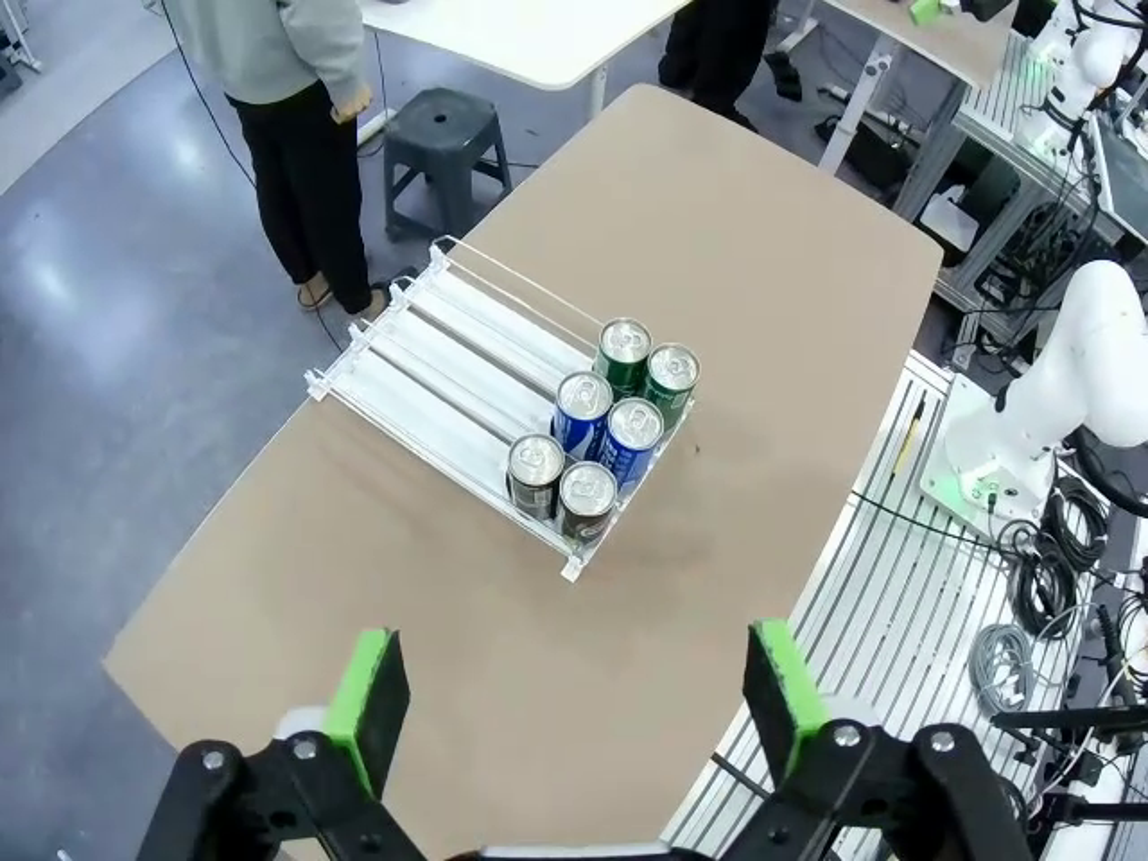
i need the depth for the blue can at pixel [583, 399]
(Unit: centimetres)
58.9 centimetres.
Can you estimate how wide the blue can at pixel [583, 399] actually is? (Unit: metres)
0.047 metres.
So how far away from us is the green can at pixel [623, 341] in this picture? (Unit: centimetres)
61.6 centimetres.
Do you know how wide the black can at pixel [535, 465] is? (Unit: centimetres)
4.5 centimetres.
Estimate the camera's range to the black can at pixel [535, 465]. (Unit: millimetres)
576 millimetres.
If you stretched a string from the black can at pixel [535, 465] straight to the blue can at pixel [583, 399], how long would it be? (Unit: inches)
3.0 inches.
